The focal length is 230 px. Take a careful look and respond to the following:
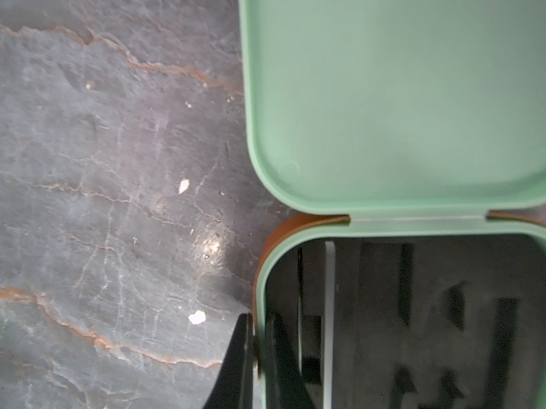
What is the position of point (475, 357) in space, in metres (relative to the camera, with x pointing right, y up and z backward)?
(0.081, -0.058, -0.100)

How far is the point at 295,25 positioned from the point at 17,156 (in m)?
0.13

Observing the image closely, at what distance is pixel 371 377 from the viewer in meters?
0.10

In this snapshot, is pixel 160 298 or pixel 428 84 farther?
pixel 160 298

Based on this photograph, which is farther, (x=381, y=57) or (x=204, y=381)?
(x=204, y=381)

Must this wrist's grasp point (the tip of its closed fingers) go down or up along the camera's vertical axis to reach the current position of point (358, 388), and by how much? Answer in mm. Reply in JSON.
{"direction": "down", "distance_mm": 25}

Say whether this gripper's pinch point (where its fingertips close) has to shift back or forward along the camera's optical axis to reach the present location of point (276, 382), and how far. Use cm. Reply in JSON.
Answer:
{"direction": "back", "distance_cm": 3.2}

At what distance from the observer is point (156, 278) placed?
0.344 feet

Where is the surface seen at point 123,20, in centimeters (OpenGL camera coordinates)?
(-5.7, 6.6, -8.2)

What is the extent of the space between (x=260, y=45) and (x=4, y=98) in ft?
0.36

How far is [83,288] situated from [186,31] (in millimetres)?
119

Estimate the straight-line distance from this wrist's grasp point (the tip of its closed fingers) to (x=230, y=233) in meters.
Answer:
0.04

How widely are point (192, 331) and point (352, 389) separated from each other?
75mm

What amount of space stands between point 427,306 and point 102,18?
0.16 m

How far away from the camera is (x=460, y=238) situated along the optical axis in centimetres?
8.6

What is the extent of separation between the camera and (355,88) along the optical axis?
0.08 m

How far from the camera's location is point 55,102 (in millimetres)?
88

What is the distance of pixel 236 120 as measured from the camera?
0.294 ft

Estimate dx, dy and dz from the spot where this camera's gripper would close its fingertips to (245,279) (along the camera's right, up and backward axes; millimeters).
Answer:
(-6, 16, -8)

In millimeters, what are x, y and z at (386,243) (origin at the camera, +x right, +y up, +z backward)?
(42, -13, -88)

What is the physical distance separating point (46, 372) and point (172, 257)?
0.10 m

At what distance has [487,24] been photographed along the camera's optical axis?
7.5 cm

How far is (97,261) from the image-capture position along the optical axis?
10.4 centimetres

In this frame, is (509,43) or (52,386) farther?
(52,386)

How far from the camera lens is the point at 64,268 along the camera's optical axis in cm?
10.5
